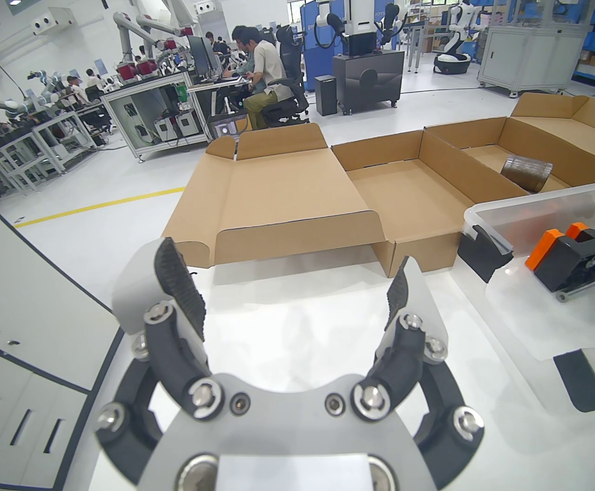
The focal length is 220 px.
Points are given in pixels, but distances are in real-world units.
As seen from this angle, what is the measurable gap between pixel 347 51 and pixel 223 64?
5.568 feet

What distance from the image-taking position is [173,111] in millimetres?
2893

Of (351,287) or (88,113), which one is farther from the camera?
(88,113)

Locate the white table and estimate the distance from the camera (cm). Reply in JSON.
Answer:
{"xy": [288, 297], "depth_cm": 30.6}

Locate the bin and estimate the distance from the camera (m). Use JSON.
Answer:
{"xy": [522, 206], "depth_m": 0.247}

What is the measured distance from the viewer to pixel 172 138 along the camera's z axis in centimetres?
291.5

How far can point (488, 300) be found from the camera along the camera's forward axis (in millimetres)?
256

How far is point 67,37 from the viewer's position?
420.5 centimetres

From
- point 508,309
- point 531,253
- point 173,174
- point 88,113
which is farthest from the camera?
point 88,113

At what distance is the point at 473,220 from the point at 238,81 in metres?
2.984

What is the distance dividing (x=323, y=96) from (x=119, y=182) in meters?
2.930

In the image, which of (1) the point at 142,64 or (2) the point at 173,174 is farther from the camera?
(1) the point at 142,64

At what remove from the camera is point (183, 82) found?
270.6cm

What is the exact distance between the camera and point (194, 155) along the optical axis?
2.793 m

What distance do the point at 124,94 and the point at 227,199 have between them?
11.508 feet

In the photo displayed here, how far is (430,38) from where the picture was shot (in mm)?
5886

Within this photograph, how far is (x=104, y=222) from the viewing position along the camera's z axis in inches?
76.66

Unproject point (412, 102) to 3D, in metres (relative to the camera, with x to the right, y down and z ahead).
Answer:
(1.647, -2.046, 3.177)

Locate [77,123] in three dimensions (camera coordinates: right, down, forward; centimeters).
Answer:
(-413.9, -231.0, 373.2)
